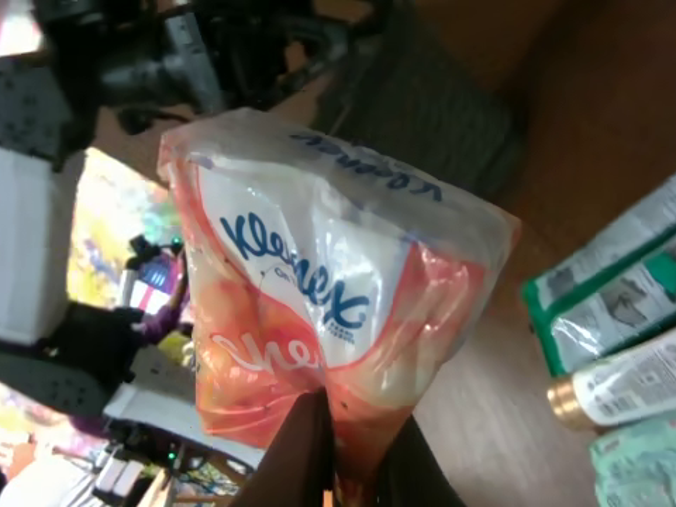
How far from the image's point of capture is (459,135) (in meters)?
0.663

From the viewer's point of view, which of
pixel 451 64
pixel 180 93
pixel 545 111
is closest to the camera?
pixel 180 93

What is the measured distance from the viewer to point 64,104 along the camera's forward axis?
31.2cm

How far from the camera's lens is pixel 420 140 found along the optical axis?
0.649m

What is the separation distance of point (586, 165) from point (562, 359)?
263mm

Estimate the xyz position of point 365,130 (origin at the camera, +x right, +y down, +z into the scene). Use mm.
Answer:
(38, -168, 623)

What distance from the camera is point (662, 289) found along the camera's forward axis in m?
0.382

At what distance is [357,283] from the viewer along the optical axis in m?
0.059

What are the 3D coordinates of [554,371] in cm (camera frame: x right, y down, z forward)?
(21.3, 11.6, 44.5)

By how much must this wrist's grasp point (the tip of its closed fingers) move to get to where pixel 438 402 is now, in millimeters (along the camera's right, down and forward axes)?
(129, 157, 492)

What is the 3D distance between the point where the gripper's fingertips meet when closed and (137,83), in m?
0.299

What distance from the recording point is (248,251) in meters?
0.071

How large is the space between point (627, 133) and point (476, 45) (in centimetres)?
43.0

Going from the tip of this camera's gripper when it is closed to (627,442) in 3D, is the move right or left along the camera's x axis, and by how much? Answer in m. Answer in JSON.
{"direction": "right", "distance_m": 0.213}

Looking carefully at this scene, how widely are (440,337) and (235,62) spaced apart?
23.9 cm

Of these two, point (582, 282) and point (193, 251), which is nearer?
point (193, 251)

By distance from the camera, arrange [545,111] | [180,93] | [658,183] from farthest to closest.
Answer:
1. [545,111]
2. [658,183]
3. [180,93]

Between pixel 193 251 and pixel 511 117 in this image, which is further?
pixel 511 117

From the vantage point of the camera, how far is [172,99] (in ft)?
1.035

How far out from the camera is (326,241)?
6.1cm

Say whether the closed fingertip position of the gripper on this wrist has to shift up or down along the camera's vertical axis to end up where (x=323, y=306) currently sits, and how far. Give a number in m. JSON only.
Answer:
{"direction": "up", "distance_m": 0.027}

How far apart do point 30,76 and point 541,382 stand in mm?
509

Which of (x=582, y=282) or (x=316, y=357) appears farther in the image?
(x=582, y=282)

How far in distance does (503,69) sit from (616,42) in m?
0.267

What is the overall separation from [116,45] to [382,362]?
0.340 metres

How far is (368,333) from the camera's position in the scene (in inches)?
2.34

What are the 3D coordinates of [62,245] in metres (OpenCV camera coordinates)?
(-0.233, -0.007, 0.387)
